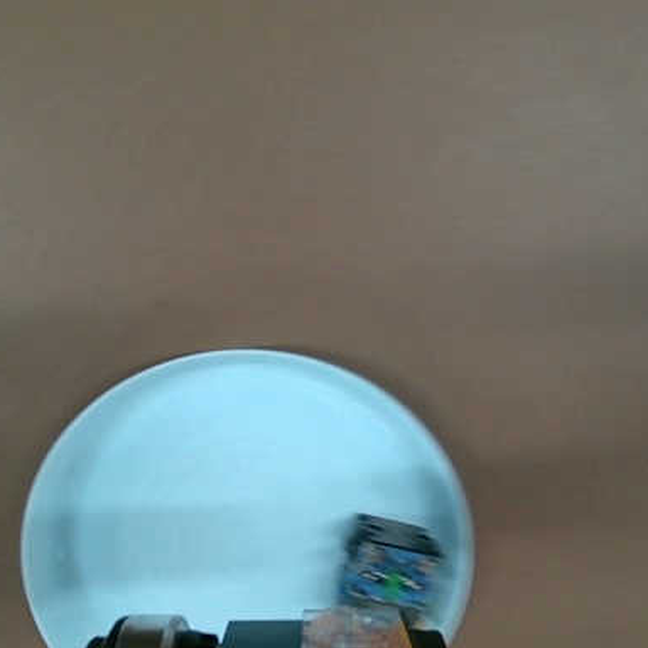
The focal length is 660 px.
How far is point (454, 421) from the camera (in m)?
0.277
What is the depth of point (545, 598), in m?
0.301
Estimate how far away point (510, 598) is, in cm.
29.9
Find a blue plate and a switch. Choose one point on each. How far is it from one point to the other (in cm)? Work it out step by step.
Blue plate: at (203, 473), depth ≈ 27.4 cm
Switch: at (392, 564), depth ≈ 26.2 cm
Gap in the image plane ≈ 8.5 cm
Depth gap = 27.4 - 26.2 = 1.2 cm
Total distance = sqrt(gap in the image plane^2 + depth gap^2) = sqrt(8.5^2 + 1.2^2) = 8.6 cm
